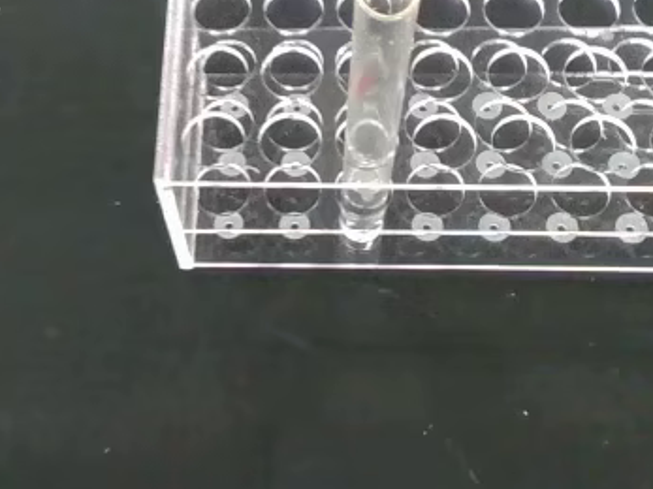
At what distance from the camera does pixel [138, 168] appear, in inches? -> 16.8
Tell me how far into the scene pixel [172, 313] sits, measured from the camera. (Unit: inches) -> 15.9
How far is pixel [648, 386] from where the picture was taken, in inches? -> 15.6
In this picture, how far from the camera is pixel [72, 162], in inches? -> 16.8
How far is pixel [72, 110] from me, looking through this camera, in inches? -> 17.1
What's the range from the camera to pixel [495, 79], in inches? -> 15.8
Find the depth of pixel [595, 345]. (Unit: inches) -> 15.8
